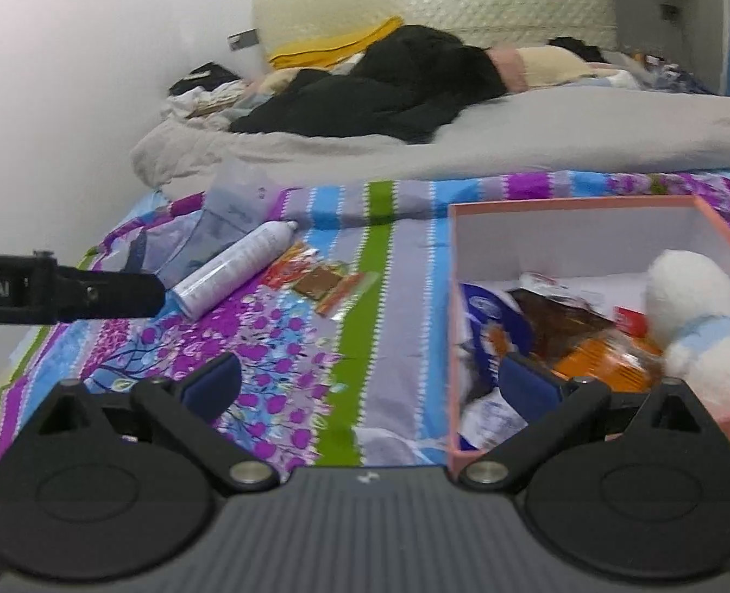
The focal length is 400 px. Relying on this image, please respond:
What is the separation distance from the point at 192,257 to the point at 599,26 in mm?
2039

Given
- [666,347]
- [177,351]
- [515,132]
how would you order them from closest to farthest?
[666,347] → [177,351] → [515,132]

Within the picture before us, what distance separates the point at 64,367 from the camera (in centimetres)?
49.1

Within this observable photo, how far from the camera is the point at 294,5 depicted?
5.090ft

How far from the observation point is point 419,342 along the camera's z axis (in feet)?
1.467

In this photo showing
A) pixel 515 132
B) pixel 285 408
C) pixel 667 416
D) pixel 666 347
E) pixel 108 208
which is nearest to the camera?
pixel 667 416

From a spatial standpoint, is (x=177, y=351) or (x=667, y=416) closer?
(x=667, y=416)

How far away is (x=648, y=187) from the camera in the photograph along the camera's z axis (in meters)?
0.516

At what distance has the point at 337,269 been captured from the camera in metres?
0.575

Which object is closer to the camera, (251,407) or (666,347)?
(666,347)

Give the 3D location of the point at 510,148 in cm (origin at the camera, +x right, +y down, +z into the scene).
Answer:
(25.7, -25.7, 64.4)

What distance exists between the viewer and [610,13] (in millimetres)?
1325

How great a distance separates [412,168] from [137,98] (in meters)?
1.521

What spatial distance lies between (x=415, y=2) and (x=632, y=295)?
5.648ft

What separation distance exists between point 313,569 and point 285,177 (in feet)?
2.456

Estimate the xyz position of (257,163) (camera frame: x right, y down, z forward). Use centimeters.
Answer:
(-22.7, -27.6, 79.0)

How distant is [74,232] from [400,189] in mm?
1254

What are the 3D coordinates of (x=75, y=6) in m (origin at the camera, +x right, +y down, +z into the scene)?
(-1.150, -1.086, 0.942)

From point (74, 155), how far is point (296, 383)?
1.369m

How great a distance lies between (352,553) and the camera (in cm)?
4.4

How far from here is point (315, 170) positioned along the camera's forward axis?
2.388 feet

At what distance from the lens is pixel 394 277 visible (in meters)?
0.541

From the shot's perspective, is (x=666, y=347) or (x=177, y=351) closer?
(x=666, y=347)
